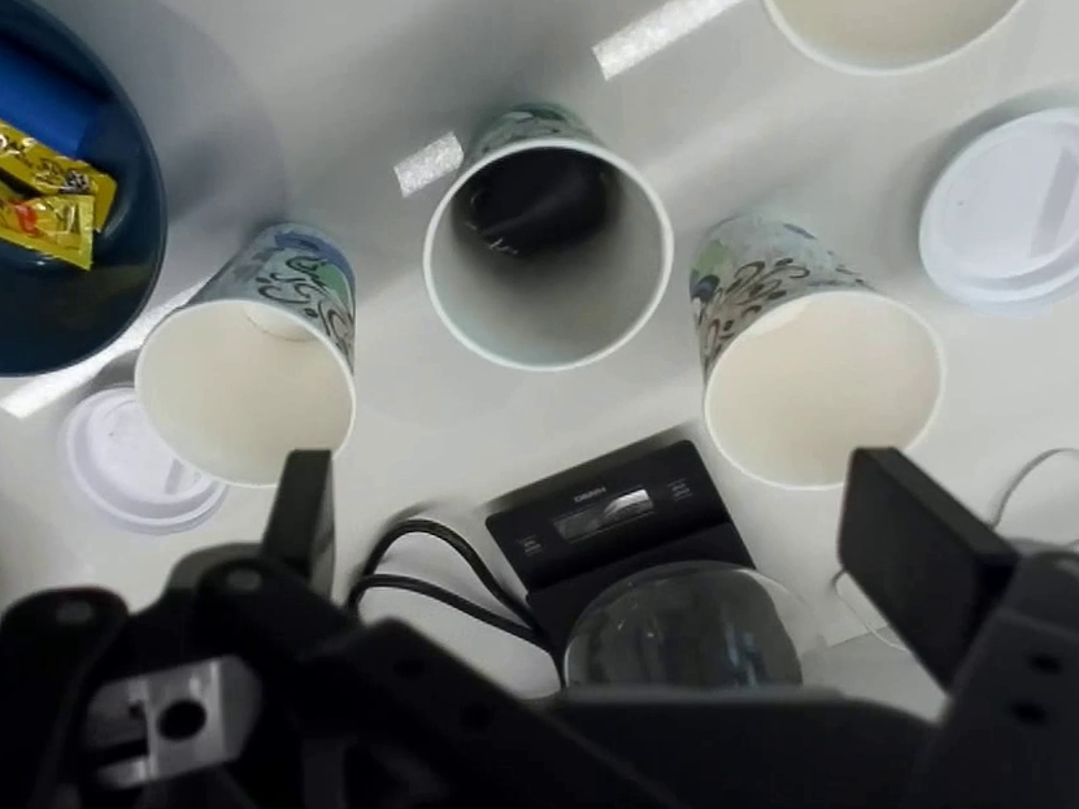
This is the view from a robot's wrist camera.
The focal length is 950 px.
When shrinking the frame from the left edge only, which survives the crop longest, the white patterned cup at pixel [244, 360] or the white lid at pixel [1040, 191]?
a: the white patterned cup b: the white lid
b

If the photo were a map with north at the top, would the white patterned cup at pixel [244, 360] be north of the white lid at pixel [1040, 191]?
a: no b: yes
a

Between saying the white patterned cup at pixel [244, 360] is on the photo's right and saying it is on the photo's left, which is the mistake, the first or the second?
a: the second b: the first
b

If the picture were mirrored top-to-bottom, would the white lid at pixel [1040, 191] then sit nearer the top edge than the white patterned cup at pixel [244, 360]?
a: yes b: no
b

